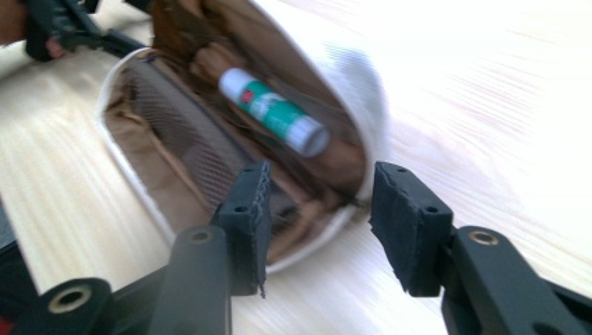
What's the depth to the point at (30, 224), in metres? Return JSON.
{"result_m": 0.215}
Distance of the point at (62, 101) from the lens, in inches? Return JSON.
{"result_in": 11.6}
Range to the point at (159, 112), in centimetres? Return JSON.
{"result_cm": 21.6}
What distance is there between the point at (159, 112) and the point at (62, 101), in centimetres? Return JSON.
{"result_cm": 15.6}
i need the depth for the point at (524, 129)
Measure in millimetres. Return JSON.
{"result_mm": 216}
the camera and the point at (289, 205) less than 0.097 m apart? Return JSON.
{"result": false}
